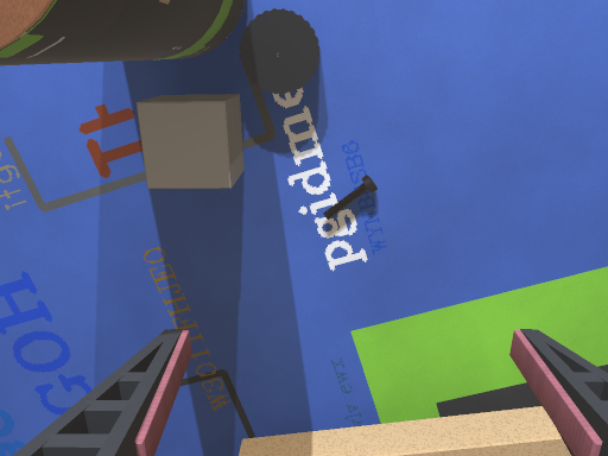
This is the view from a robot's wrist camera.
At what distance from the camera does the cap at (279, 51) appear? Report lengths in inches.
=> The distance between the lens and the cap at (279, 51) is 6.9 in.
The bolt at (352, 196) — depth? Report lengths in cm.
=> The z-distance from the camera to the bolt at (352, 196) is 20.0 cm.
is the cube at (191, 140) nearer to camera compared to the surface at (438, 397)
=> Yes
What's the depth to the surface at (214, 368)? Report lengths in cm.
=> Seen from the camera, the surface at (214, 368) lies at a depth of 23.8 cm.
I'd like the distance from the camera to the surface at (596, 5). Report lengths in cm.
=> Measured from the camera, the surface at (596, 5) is 17.7 cm away.
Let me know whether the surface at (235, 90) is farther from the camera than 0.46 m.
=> No
